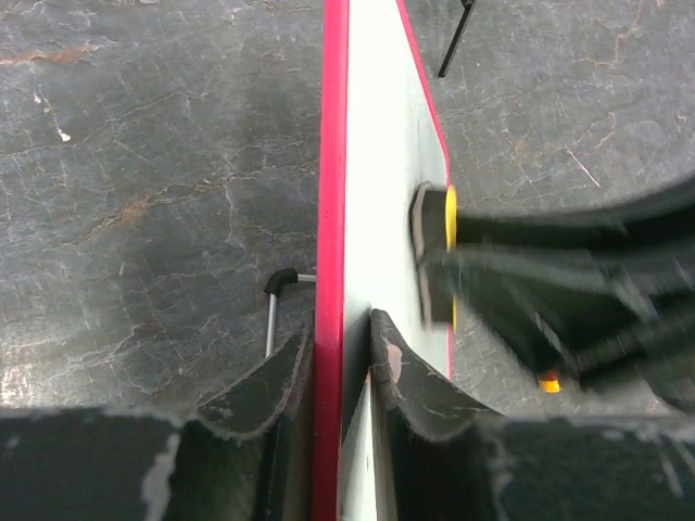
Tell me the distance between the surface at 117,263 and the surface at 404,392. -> 25.0cm
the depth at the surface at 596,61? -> 55.6cm
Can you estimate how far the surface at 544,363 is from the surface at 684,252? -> 7.6cm
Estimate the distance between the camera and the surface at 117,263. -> 28.3cm
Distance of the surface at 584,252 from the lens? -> 22.4cm
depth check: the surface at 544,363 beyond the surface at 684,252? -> yes
